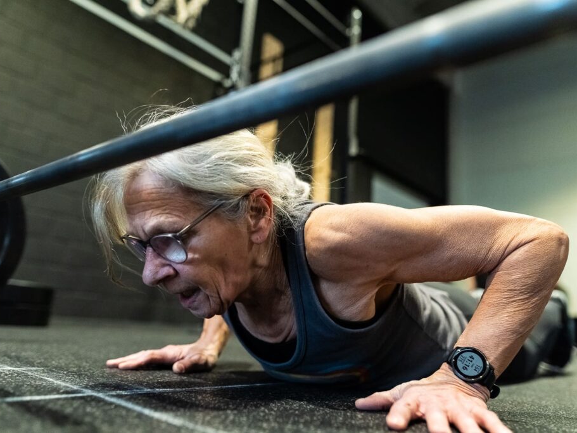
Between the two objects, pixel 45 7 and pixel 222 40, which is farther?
pixel 222 40

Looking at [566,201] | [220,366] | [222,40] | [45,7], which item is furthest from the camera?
[566,201]

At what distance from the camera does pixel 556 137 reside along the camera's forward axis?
5.34m

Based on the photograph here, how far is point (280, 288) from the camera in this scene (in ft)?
3.31

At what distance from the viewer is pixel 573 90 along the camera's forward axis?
5341mm

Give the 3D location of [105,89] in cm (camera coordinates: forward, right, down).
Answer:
(331, -129, -89)

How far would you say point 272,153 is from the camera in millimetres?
1072

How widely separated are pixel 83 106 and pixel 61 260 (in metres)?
1.04

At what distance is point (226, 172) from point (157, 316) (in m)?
2.95

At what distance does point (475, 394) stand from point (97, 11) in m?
3.34

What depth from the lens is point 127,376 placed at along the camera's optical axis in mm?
1046

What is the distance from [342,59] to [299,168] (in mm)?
872

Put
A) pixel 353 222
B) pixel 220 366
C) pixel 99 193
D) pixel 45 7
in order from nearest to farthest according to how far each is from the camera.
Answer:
pixel 353 222 → pixel 99 193 → pixel 220 366 → pixel 45 7

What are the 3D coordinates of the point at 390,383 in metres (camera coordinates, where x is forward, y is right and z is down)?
(1.10, 0.24, 0.39)

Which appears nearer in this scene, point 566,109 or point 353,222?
point 353,222

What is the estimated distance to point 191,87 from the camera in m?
3.72

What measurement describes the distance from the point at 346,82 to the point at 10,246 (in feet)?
4.88

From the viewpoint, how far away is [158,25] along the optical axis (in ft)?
11.3

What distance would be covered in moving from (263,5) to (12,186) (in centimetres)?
330

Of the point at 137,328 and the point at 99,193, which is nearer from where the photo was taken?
the point at 99,193

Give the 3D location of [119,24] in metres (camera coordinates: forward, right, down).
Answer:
(3.33, -1.20, -1.36)

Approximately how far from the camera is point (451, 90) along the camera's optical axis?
262 inches

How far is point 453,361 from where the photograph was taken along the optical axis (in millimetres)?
803
